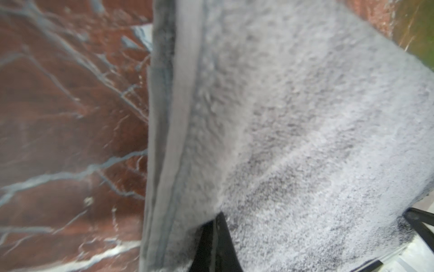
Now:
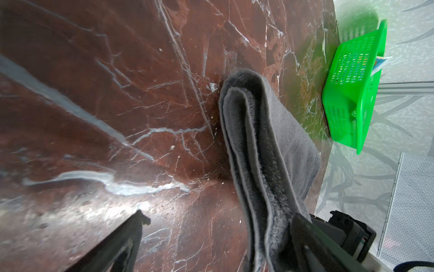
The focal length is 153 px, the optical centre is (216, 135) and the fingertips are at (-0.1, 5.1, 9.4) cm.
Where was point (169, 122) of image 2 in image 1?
[50, 162]
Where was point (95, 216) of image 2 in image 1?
out of view
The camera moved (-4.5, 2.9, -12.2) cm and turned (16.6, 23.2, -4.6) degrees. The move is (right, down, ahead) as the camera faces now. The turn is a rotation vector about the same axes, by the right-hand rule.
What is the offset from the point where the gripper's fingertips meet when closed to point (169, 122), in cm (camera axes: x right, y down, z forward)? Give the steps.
Same point in image 1: (50, 162)
Lens distortion: small
Corrected for the turn = (50, 162) rotated by (-16.6, -23.2, 4.6) degrees = (-295, 239)
Shift in x = -295 - 169 = -464 px
Pixels from centre = -295 - 216 = -511 px
Depth = (focal length × move right - pixels from centre × move ahead) / shift = (153 × (-4.5) - (-511) × (-12.2)) / (-464) = (-688.5 - 6234.2) / (-464) = -6922.7 / (-464) = 14.9 cm
Right of the camera ≈ -4.6 cm
Down from the camera ≈ -1.1 cm
From the fingertips = (right, down, depth) - fingertips = (-4.6, -1.1, 14.9) - (-0.1, 5.1, 9.4) = (-4.5, -6.2, 5.5) cm
Between the fingers? no
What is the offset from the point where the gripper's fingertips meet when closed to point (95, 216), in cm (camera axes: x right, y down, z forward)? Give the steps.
Same point in image 1: out of view, so can't triangulate
Depth ≈ 12.0 cm
Right of the camera ≈ -9.6 cm
Down from the camera ≈ 6.0 cm
From the fingertips = (right, down, depth) - fingertips = (-9.6, 6.0, 12.0) - (-0.1, 5.1, 9.4) = (-9.5, 0.9, 2.6) cm
Between the fingers? no
